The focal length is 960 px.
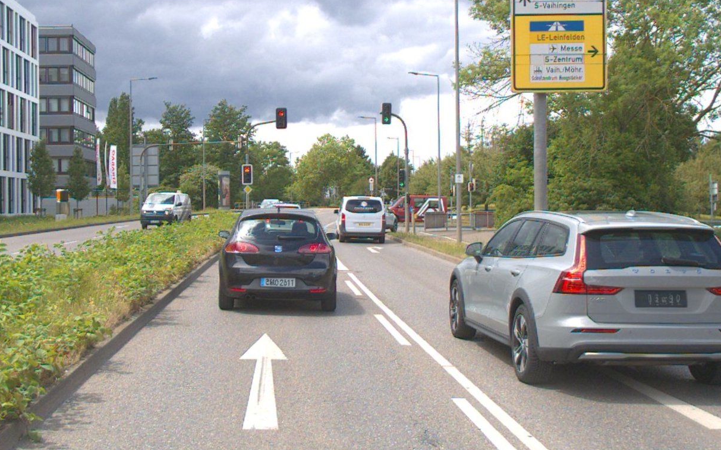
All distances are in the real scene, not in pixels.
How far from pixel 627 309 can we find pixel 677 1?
3248 cm

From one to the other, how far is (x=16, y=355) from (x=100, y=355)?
2599 mm

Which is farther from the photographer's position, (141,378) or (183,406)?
(141,378)

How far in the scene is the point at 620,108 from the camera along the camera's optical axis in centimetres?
4036

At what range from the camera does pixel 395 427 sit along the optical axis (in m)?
6.73

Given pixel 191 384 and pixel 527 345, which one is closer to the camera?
pixel 191 384

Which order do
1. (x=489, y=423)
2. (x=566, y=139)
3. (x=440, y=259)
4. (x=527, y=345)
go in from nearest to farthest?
(x=489, y=423), (x=527, y=345), (x=440, y=259), (x=566, y=139)

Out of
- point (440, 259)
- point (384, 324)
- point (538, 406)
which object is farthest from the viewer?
point (440, 259)

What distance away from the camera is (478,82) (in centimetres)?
3934

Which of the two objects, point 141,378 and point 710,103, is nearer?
point 141,378

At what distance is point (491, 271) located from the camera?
10218 millimetres

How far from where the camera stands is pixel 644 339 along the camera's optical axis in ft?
24.5

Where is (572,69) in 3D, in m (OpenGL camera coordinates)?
(5.00, 3.52, -23.12)

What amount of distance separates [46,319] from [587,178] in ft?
109

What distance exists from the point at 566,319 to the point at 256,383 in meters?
2.62

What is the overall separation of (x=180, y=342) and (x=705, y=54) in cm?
3143

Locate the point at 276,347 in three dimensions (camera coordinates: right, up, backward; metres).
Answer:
(-0.91, -1.26, -10.29)

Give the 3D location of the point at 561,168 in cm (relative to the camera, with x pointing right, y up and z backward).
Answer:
(808, 217, -3941)

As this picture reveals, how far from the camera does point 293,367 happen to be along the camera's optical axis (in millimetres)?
9203

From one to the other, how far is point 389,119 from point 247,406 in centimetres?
3971

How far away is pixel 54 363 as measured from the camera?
706 centimetres

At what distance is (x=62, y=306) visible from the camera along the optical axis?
955cm

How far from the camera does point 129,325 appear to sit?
10868 mm
